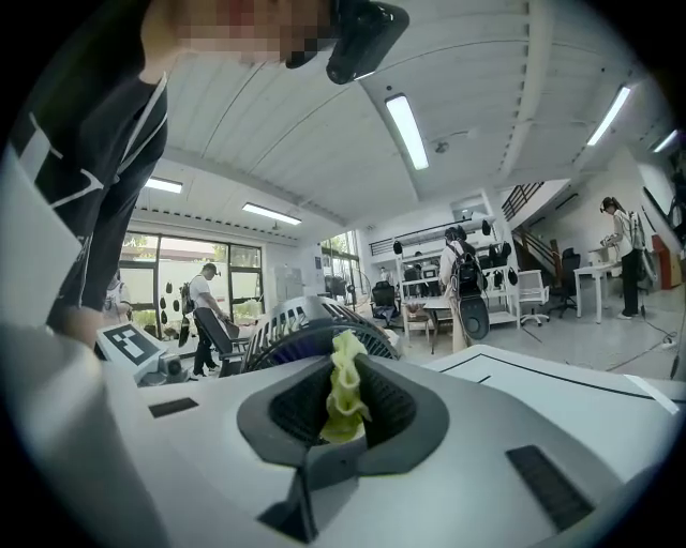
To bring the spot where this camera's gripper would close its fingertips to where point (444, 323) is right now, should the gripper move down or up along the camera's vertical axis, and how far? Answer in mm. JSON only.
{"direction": "down", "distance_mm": 660}

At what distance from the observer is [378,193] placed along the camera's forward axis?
3059 millimetres

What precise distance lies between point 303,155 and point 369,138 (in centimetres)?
92.0

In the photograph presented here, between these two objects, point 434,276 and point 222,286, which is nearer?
point 434,276

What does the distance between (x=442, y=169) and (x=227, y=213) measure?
4.337 meters

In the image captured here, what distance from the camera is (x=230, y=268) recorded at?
3.585 m

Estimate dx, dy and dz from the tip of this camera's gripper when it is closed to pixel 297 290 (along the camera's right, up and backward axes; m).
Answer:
(-1.415, -0.368, -4.439)

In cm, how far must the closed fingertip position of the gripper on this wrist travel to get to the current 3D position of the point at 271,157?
263.3

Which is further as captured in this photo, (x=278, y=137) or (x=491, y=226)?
(x=491, y=226)

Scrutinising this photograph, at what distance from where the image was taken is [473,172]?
233.0cm

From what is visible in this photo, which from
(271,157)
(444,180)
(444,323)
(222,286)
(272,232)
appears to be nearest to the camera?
(271,157)

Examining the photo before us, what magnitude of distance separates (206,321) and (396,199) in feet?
12.466

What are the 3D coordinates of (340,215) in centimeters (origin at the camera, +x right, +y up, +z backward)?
(-15.6, 151.1, -387.9)

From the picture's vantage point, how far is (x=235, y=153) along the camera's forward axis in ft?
5.163

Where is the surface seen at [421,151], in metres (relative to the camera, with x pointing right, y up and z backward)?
(0.907, 1.509, -1.559)

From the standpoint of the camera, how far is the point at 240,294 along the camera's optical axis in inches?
146.70

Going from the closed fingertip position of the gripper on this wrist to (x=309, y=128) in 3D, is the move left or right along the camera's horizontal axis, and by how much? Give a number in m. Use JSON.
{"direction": "left", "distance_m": 0.437}

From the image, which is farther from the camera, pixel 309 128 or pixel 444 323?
pixel 444 323

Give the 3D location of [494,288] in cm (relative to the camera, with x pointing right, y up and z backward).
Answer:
(244.9, -20.4, -211.5)

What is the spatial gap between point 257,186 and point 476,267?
10.305 feet

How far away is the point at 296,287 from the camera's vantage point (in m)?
4.524

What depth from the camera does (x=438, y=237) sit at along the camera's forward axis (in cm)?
283.6

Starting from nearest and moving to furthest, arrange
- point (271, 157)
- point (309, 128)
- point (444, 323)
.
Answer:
point (309, 128) → point (271, 157) → point (444, 323)

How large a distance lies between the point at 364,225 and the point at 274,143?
2.699 m

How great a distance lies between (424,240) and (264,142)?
307.8cm

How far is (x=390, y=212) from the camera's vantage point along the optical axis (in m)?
3.549

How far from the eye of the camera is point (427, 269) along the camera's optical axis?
2803 mm
